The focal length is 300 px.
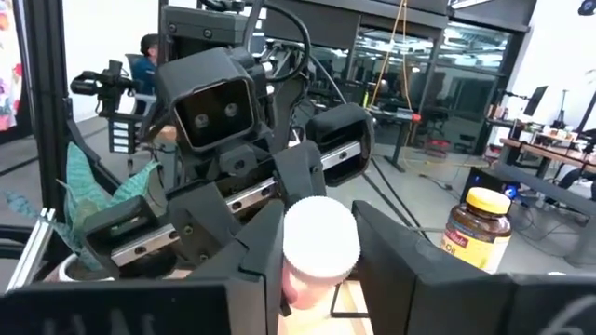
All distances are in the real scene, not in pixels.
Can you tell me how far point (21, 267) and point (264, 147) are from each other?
20.87 inches

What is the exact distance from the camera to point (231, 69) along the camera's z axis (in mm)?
163

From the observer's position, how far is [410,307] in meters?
0.062

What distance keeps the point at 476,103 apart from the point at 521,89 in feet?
2.101

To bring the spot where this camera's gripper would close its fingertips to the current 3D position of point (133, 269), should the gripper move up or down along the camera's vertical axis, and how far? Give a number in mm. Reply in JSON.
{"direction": "down", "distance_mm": 41}

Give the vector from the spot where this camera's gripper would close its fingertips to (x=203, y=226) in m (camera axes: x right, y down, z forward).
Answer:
(-0.057, 0.012, 0.044)

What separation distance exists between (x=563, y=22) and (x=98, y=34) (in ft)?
17.956

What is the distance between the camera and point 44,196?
504 millimetres

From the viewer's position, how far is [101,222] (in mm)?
158

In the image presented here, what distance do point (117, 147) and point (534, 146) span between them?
12.060 ft

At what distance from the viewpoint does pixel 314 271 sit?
8.4 centimetres

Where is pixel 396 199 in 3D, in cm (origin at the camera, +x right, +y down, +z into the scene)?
(110.5, 36.7, 331.2)

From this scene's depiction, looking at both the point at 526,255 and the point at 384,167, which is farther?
the point at 384,167

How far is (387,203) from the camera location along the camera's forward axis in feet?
10.503

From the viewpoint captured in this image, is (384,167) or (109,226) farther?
(384,167)

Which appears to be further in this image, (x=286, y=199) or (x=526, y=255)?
(x=526, y=255)

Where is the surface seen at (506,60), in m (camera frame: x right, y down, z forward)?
(3.164, -1.588, 4.497)

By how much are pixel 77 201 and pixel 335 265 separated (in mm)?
451

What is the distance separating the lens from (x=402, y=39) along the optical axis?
4580mm

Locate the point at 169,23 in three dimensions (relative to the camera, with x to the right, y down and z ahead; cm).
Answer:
(-8.6, -9.7, 20.6)

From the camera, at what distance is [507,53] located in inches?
176.71

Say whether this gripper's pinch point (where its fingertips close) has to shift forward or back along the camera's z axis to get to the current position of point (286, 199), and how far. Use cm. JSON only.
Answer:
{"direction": "forward", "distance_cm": 6.1}

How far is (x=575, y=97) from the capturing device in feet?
11.391

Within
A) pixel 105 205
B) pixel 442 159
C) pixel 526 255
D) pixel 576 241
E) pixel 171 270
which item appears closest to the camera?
pixel 171 270

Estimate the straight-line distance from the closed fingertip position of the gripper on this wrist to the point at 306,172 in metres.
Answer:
0.062

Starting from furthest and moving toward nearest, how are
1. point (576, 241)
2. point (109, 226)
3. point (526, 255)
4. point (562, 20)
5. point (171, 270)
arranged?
point (562, 20) > point (576, 241) > point (526, 255) > point (171, 270) > point (109, 226)

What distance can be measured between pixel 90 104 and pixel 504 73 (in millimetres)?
5658
